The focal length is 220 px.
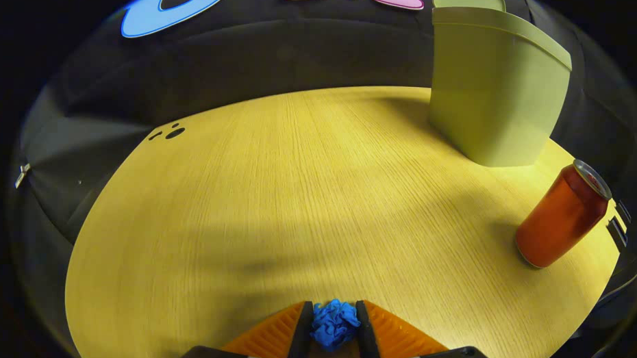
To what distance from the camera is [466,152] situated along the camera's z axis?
27.9cm

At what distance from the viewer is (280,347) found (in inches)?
2.78

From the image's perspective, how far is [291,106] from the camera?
457 millimetres

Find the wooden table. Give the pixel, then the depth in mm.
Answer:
(277, 189), 233 mm

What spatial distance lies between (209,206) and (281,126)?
0.695 ft

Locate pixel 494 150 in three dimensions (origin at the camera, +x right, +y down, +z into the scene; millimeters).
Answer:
(244, -57, 234)

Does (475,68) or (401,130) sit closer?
(475,68)

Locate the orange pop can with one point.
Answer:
[562,216]

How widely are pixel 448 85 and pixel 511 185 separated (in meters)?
0.20

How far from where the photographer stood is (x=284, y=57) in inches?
17.97

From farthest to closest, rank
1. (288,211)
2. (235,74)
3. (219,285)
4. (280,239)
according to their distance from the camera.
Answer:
1. (235,74)
2. (288,211)
3. (280,239)
4. (219,285)

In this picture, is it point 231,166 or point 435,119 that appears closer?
point 231,166

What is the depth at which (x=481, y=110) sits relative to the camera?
231mm

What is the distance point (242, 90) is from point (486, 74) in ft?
1.75

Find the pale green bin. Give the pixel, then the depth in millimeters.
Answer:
(493, 91), 196 millimeters

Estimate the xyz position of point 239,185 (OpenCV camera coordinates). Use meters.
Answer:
(-0.092, 0.007, 0.244)

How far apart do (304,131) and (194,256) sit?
262 mm

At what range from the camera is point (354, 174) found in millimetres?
248

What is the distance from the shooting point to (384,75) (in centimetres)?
53.8

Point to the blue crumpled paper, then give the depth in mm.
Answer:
[333,324], 102 mm

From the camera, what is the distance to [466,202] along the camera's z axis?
200 millimetres
